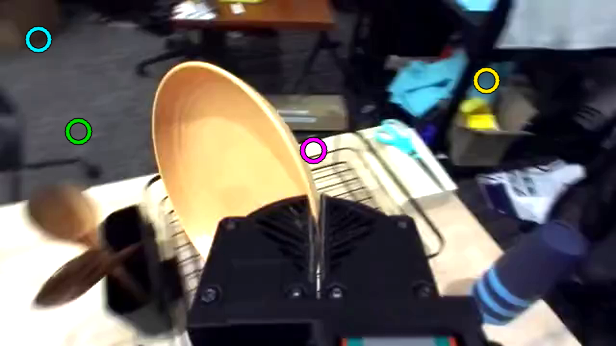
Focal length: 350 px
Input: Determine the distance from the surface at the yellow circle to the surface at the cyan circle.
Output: 3.07 m
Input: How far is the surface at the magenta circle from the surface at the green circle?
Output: 1.81 m
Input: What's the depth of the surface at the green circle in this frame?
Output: 1.99 m
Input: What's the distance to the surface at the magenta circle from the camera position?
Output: 0.77 m
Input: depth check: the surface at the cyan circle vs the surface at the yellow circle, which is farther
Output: the surface at the cyan circle
